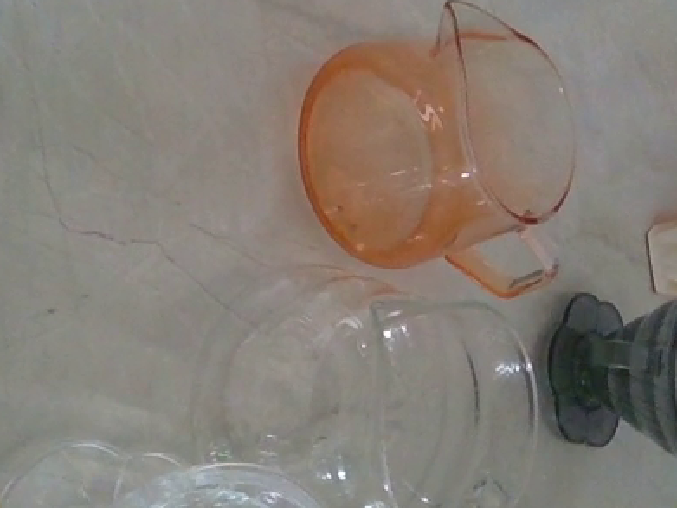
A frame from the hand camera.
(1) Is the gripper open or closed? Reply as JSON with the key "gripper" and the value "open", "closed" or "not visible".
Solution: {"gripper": "not visible"}
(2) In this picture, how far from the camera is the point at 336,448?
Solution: Relative to the camera, the point at 336,448 sits at a depth of 303 millimetres.
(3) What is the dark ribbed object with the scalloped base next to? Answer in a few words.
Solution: a large clear glass container
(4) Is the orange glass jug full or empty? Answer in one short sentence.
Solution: The orange glass jug is empty.
